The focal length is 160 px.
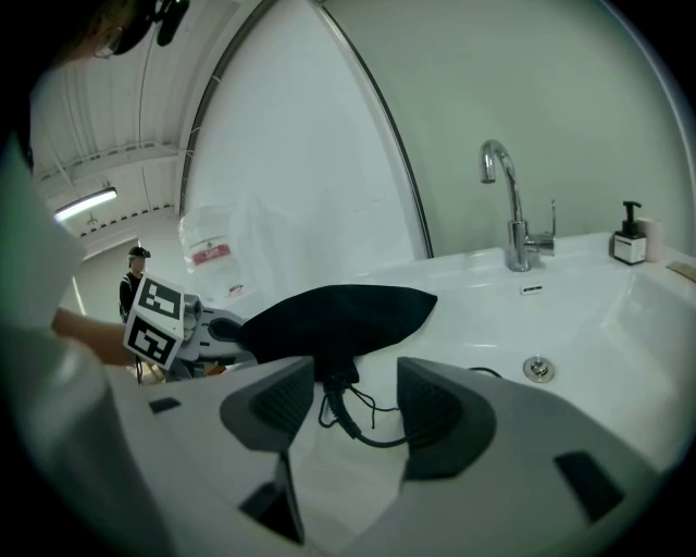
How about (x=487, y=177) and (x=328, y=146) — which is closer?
(x=487, y=177)

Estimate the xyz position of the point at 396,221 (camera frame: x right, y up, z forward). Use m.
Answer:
(0.122, 0.147, 0.432)

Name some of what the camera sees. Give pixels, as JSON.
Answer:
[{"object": "cable", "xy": [348, 418]}]

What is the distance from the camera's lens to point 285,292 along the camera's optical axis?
0.868 metres

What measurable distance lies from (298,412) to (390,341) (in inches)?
7.90

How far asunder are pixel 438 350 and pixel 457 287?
144 millimetres

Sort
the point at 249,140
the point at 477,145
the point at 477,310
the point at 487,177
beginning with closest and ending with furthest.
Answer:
the point at 487,177 → the point at 477,310 → the point at 477,145 → the point at 249,140

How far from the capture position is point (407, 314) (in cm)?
27.7

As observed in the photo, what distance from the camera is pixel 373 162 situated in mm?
406

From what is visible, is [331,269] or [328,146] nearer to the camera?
[328,146]

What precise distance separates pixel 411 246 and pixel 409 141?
37.3 centimetres

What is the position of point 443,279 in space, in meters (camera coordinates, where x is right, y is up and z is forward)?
(0.224, -0.010, 0.374)

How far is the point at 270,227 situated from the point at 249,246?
27.1 centimetres

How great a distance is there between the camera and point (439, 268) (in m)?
0.394

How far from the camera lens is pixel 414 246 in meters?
0.446

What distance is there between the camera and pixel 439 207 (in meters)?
0.479

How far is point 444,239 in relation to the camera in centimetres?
50.4

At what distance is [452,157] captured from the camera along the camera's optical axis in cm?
40.0
